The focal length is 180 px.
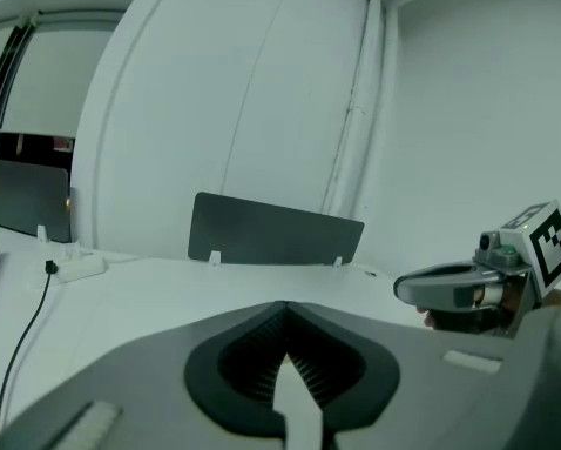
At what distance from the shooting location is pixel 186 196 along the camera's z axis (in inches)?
23.82

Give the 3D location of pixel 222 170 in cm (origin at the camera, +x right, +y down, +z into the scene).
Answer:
(-22.1, -20.4, 63.6)

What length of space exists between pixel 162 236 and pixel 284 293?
496 mm

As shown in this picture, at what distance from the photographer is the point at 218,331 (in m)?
0.064

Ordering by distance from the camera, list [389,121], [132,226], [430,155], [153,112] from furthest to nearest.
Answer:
[389,121]
[430,155]
[132,226]
[153,112]

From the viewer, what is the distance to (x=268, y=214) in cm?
63.6

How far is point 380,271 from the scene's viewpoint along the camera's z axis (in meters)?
0.946

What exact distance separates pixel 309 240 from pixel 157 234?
1.996 feet

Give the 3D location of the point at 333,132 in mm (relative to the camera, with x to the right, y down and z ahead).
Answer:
(266, -462, 794)

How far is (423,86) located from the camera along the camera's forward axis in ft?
2.341

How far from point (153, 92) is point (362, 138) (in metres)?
0.994

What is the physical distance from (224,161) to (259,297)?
49.6 centimetres

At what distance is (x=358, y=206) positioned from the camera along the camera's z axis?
0.919 metres

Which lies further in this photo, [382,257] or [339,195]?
[382,257]

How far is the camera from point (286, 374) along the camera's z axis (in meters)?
0.298

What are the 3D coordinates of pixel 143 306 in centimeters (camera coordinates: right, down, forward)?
(-32.3, 19.5, 34.3)

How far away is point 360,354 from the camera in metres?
0.047

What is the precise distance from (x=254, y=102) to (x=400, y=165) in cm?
83.3

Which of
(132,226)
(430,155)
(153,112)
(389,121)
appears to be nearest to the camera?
(153,112)

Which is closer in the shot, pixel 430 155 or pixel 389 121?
pixel 430 155

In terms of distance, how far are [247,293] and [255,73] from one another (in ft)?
2.652

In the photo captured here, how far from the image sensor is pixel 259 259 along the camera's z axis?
0.688 m

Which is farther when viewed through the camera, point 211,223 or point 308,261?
point 308,261
